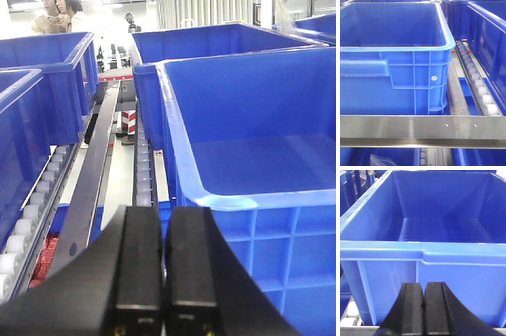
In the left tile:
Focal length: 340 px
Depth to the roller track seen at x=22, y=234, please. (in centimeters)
46.3
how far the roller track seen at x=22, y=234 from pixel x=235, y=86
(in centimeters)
41.4
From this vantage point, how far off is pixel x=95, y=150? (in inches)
25.9
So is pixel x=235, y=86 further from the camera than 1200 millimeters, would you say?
No.
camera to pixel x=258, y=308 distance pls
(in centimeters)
7.4
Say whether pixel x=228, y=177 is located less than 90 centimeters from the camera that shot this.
Yes.
